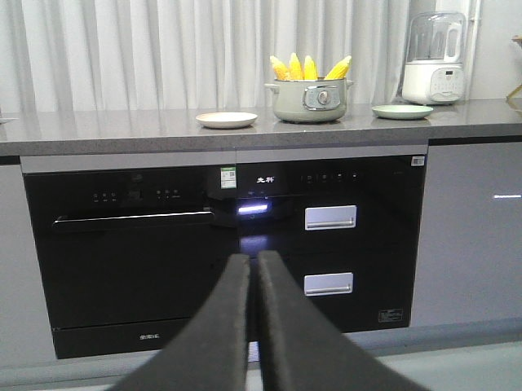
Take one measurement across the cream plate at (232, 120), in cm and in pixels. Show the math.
Real span ≈ 17.9 cm
Opposite edges: (196, 120), (255, 120)
Span in pixels = 255 - 196 = 59 px
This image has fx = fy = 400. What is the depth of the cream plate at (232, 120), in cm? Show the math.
Depth = focal length * real span / span in pixels = 400 * 17.9 / 59 = 121.4 cm
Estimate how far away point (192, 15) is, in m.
1.623
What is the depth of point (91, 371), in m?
1.307
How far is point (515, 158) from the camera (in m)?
1.261
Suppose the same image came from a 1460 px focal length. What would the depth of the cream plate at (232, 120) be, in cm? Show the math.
Depth = focal length * real span / span in pixels = 1460 * 17.9 / 59 = 442.9 cm
